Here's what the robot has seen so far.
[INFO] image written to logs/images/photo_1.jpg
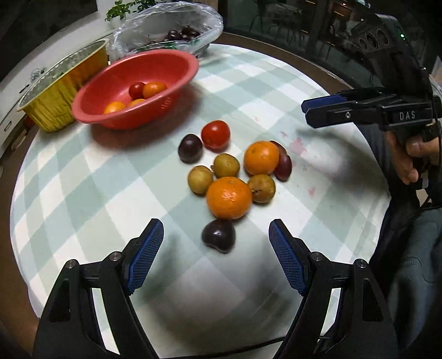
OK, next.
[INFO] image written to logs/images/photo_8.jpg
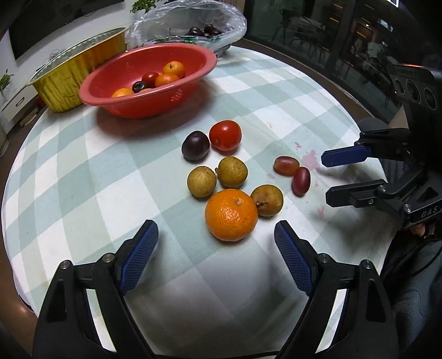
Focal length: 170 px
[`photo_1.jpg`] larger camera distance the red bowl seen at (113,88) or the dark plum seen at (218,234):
The red bowl.
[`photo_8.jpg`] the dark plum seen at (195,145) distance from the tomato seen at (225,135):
3 centimeters.
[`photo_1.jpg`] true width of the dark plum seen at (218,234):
3 centimeters.
